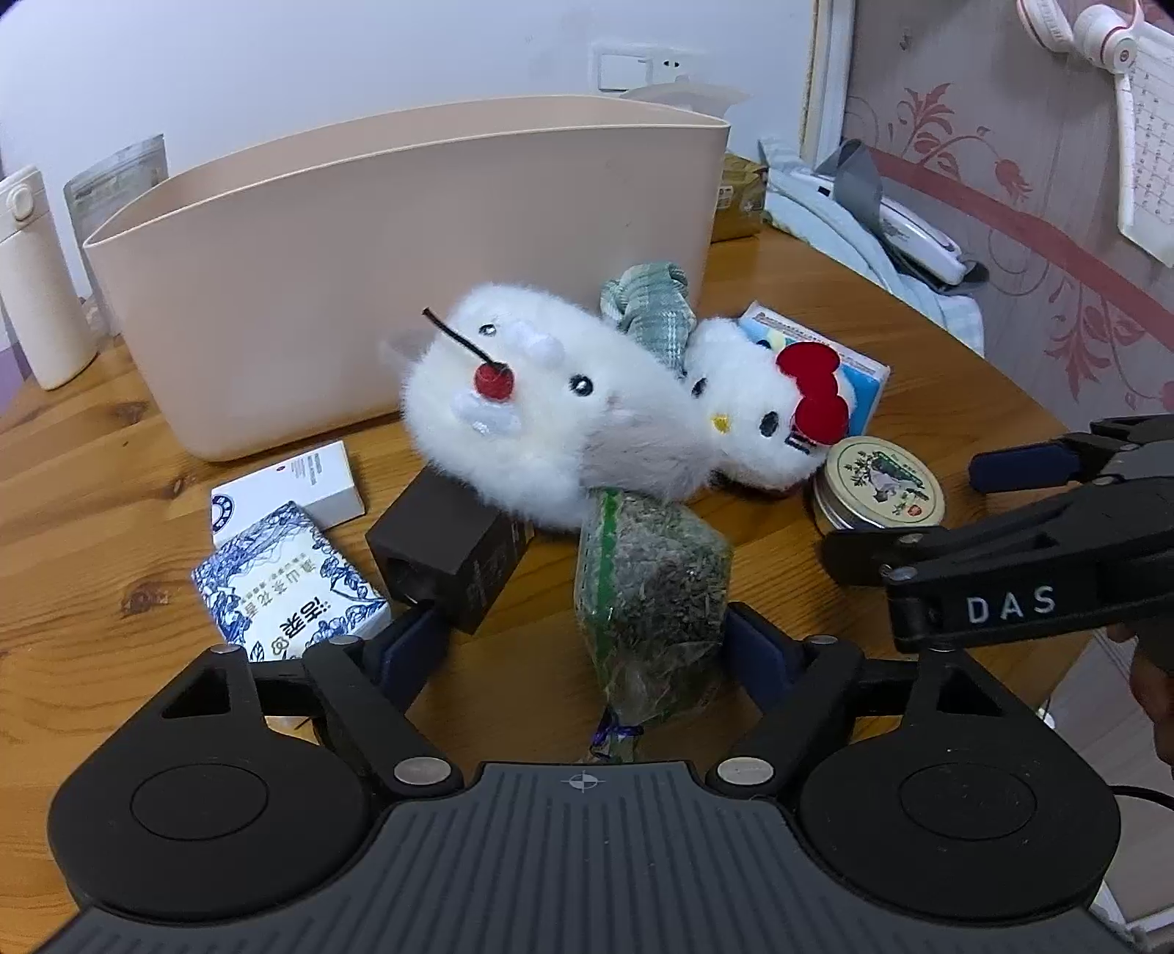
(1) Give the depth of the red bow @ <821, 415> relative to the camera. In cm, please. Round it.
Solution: 17
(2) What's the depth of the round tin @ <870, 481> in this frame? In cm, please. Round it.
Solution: 18
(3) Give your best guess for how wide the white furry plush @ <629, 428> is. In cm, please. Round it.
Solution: 8
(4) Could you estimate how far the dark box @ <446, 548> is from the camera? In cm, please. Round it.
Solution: 15
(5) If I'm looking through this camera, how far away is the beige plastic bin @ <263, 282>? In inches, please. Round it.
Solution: 6
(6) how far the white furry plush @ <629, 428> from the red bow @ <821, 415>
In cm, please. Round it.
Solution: 7
